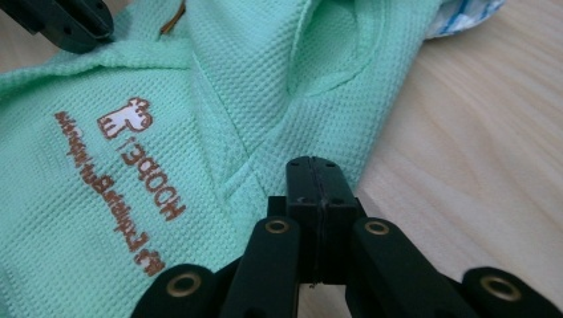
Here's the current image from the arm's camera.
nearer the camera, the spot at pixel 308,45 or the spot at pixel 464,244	the spot at pixel 464,244
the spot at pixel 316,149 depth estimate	0.101 m
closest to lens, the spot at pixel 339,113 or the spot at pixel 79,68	the spot at pixel 339,113
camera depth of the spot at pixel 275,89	0.110 m
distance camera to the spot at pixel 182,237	0.111 m
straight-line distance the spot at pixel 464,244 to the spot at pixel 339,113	0.066 m
